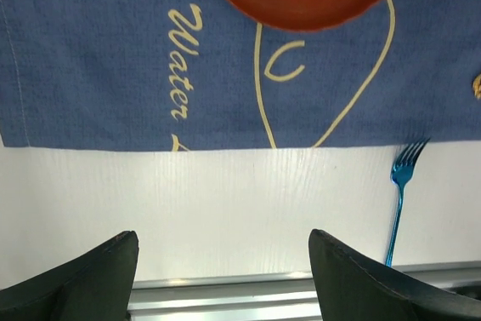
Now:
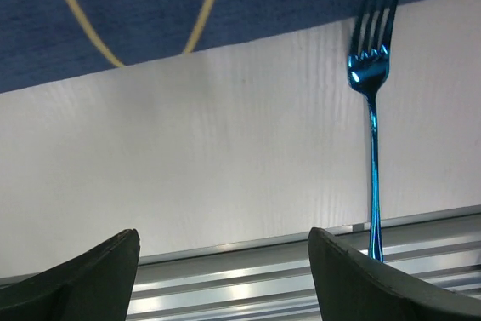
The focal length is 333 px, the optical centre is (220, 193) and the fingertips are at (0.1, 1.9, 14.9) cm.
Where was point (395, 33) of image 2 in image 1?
[420, 157]
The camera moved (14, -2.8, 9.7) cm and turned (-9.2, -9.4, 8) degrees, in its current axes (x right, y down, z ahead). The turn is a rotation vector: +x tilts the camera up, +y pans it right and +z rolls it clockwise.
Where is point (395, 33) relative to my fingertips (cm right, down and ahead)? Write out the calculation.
In image 1: (420, 157)
Lens distortion: small
With the camera's turn undone = (420, 157) rotated by (9.2, 9.4, -8) degrees = (501, 56)
Parallax in x = 501 - 395 = 106 px
Pixels from centre = 501 - 220 = 281 px
Depth = (focal length × move right - pixels from centre × move ahead) / parallax = (333 × 14 - 281 × 9.7) / 106 = (4662 - 2725.7) / 106 = 1936.3 / 106 = 18.3 cm
Right of the camera ≈ 9.8 cm
Down from the camera ≈ -8.9 cm
Offset = (right, down, depth) - fingertips = (9.8, -8.9, 18.3) - (0.1, 1.9, 14.9) = (9.7, -10.8, 3.4) cm
Between the fingers? no
